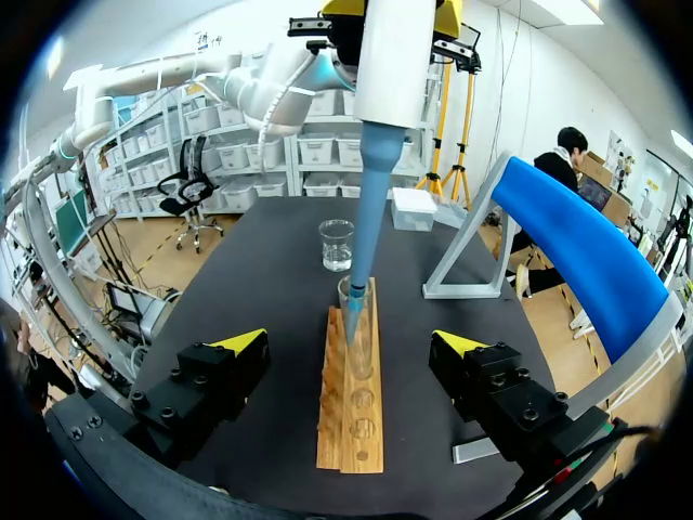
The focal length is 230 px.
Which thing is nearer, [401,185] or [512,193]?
[512,193]

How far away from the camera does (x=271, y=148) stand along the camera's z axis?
166.9 centimetres

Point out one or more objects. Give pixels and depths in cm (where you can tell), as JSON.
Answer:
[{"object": "small white box", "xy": [414, 209], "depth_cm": 53.9}, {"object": "tube", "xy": [354, 314]}, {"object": "beaker", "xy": [337, 244]}]

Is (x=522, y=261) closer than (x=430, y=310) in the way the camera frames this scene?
No

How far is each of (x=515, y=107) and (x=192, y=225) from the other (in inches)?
144.85

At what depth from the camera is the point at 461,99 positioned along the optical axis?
66.29 inches

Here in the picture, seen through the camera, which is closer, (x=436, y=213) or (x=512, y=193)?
(x=512, y=193)

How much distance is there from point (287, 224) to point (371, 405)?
19.70 inches

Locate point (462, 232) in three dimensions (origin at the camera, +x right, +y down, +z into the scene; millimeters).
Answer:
(169, -31, 316)

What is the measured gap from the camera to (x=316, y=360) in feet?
0.967

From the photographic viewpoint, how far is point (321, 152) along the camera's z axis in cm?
172.0

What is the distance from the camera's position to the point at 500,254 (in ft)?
1.108

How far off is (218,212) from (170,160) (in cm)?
86.1

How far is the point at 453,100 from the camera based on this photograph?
1706 millimetres

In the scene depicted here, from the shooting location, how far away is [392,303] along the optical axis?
0.382 meters

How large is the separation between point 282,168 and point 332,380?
1.888 meters

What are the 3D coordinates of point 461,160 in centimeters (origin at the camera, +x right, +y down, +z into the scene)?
(96.2, -79.9, 170.4)

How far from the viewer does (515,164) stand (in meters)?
0.216
